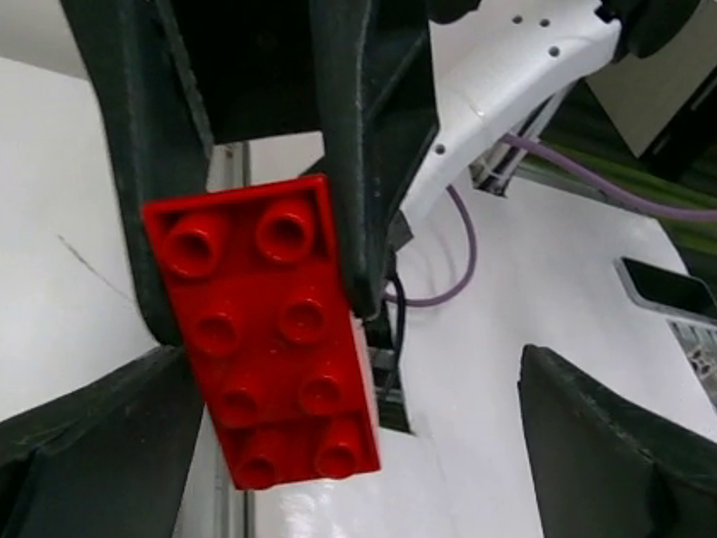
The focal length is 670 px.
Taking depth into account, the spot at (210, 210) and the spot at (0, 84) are 590 mm apart.
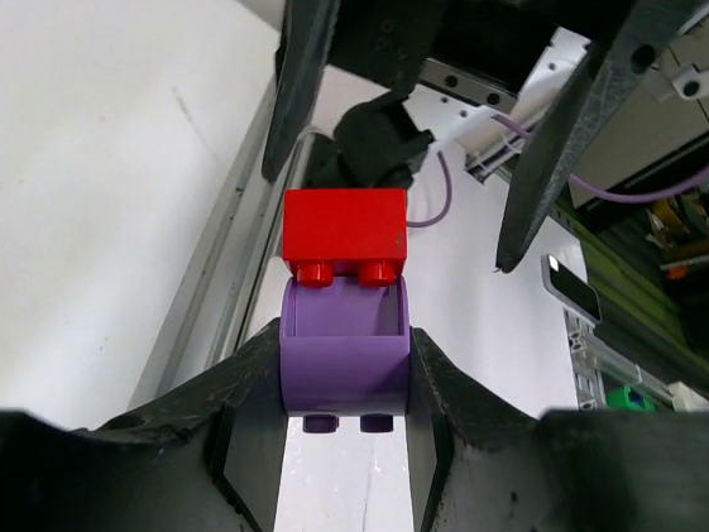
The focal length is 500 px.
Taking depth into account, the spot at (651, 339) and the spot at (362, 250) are 4030 mm apart.
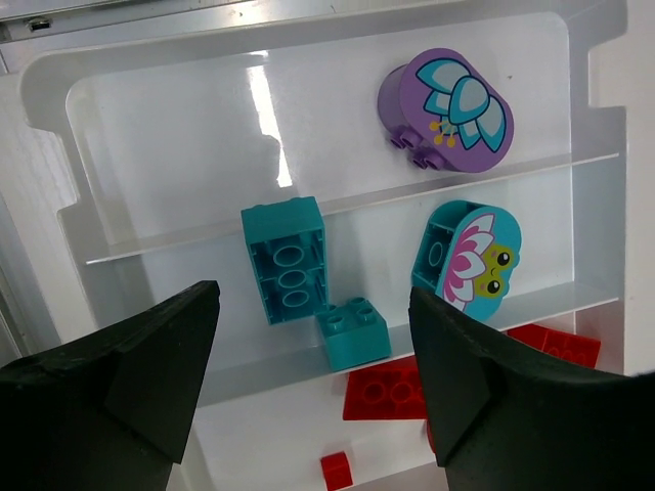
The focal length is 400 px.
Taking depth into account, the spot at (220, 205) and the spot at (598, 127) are 201 mm apart.
